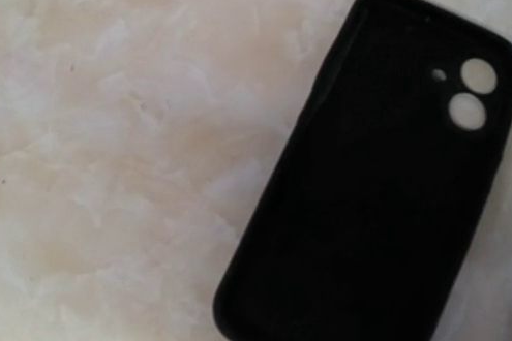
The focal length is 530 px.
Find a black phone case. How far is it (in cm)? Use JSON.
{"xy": [338, 280], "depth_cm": 18.5}
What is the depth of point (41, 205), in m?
0.200
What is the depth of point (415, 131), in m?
0.200
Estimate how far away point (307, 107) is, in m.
0.206
